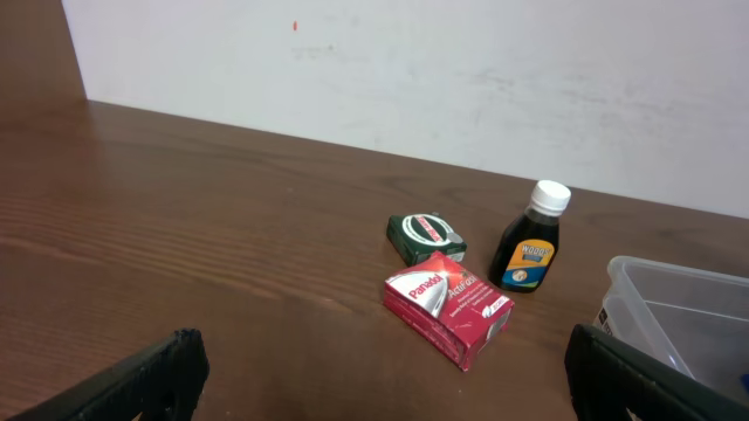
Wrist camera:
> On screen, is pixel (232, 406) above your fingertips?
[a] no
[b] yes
a
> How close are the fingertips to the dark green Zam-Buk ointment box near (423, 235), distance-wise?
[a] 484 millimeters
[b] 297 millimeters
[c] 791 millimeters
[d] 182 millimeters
b
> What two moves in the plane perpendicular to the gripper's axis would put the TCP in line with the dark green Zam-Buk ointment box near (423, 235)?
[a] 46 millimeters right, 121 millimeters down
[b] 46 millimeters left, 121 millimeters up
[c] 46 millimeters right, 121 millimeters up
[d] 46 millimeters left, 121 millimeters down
a
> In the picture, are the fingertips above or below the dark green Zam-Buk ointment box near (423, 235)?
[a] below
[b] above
a
